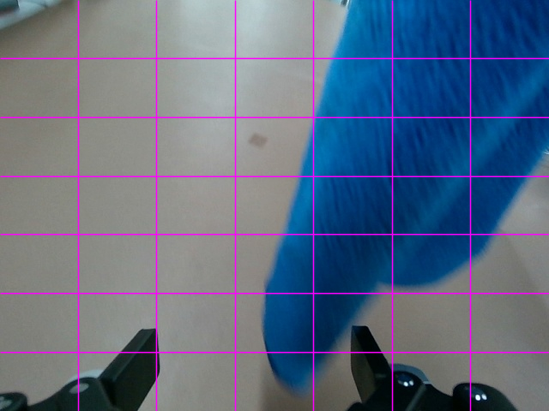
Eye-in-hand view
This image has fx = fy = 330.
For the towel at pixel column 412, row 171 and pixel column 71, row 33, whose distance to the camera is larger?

pixel column 71, row 33

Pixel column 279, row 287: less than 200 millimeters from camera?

yes

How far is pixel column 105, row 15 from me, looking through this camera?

697 millimeters

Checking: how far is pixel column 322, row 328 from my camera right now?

152 millimeters

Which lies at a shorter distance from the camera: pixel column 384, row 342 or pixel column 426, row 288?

pixel column 384, row 342

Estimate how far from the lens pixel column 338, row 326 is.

152 millimeters

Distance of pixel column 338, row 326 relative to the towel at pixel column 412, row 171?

80 millimeters

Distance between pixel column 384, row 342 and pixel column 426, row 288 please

102 millimeters

